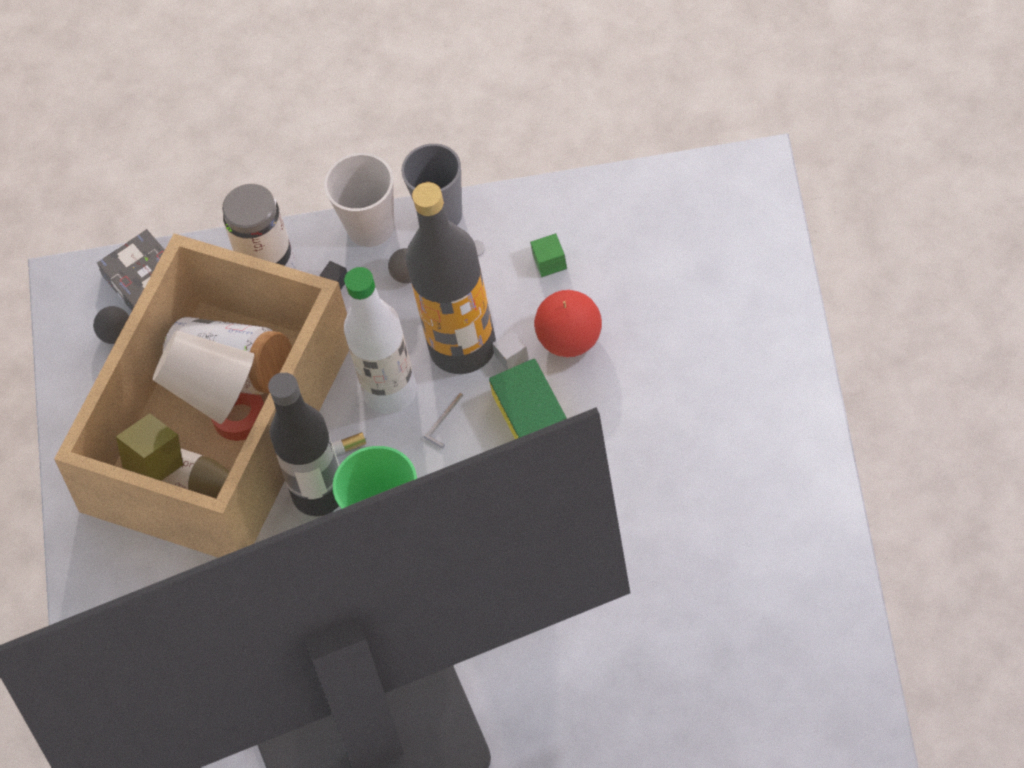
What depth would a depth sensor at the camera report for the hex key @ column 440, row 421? ~3.60m.
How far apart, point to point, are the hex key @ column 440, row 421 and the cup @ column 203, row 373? ~0.28m.
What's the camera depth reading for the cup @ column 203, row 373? ~3.47m.
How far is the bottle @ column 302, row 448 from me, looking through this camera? ~3.44m.
